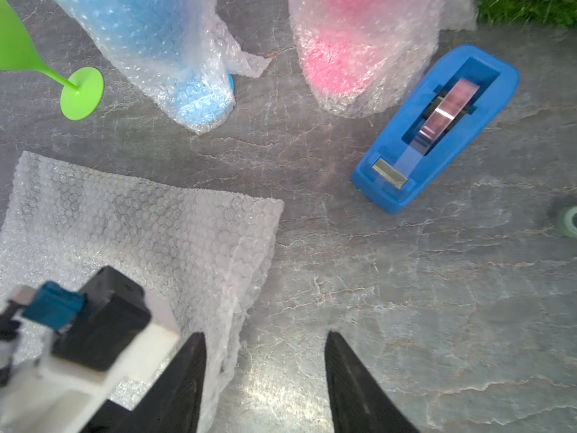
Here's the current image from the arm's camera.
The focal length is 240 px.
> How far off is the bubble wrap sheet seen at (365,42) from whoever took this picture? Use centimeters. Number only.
19.3
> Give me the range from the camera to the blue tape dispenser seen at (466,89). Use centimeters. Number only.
16.3
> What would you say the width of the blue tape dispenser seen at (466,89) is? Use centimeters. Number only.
5.3
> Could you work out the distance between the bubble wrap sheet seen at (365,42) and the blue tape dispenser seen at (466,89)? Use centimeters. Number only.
7.9
